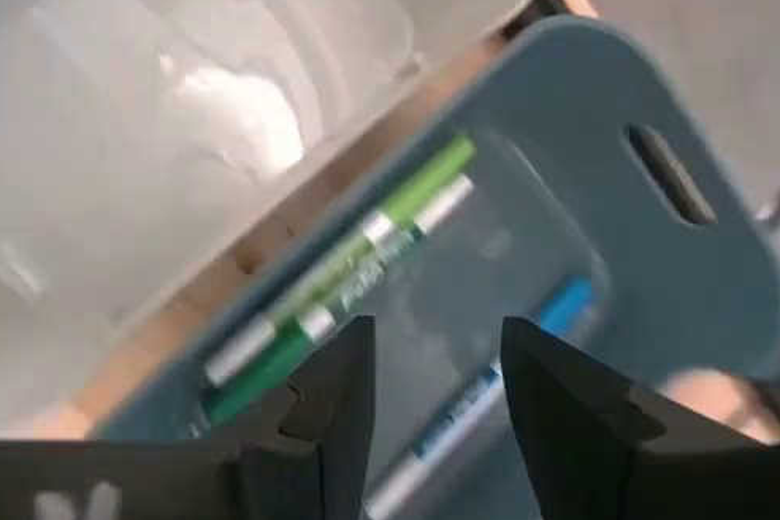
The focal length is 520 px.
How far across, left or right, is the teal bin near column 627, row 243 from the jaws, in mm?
Around 85 millimeters to the right.
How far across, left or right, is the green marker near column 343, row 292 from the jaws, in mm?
Around 29 millimeters to the left.
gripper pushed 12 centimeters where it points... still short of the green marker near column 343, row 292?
no
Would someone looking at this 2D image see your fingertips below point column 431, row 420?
No.
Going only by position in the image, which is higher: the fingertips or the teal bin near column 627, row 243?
In the image, the teal bin near column 627, row 243 appears higher than the fingertips.
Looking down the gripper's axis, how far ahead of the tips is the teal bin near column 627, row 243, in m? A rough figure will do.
0.10 meters more.
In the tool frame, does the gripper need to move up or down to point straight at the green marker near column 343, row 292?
Move down.
